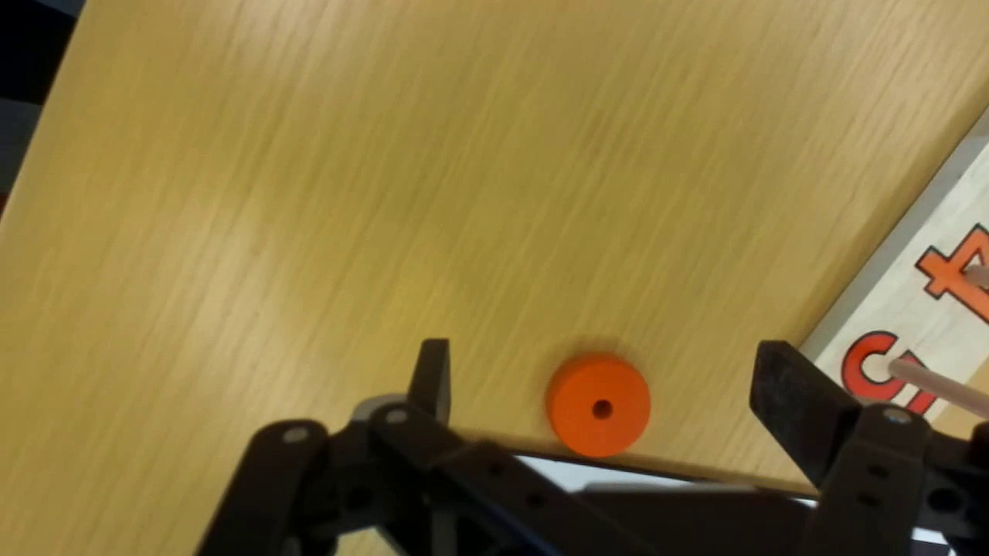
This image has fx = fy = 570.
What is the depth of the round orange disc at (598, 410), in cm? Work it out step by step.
Actual span: about 3.8 cm
Endpoints: (598, 351), (598, 457)
Span in the image = 457 - 351 = 106 px
Depth = focal length * actual span / span in the image = 570 * 3.8 / 106 = 20.4 cm
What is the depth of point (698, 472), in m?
0.22
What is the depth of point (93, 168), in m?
0.18
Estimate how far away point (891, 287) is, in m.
0.20
